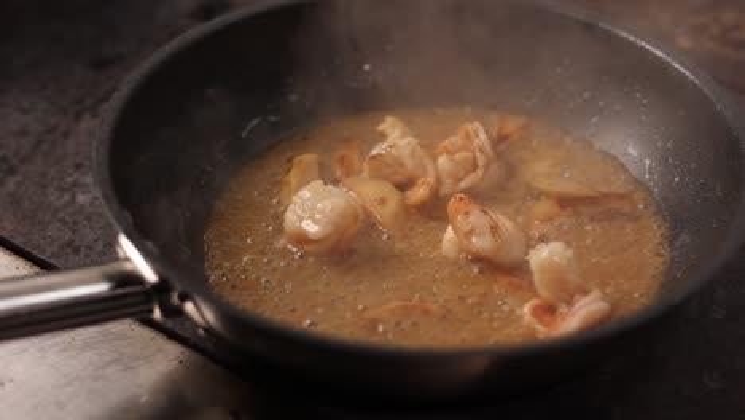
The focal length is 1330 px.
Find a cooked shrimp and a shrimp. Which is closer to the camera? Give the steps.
Cooked shrimp: pixel (403, 163), depth ≈ 64.9 cm
Shrimp: pixel (561, 293), depth ≈ 58.2 cm
Compare the depths: 58.2 < 64.9
Answer: shrimp
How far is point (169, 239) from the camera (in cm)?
61.6
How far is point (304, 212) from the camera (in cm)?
61.1
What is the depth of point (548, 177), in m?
0.672
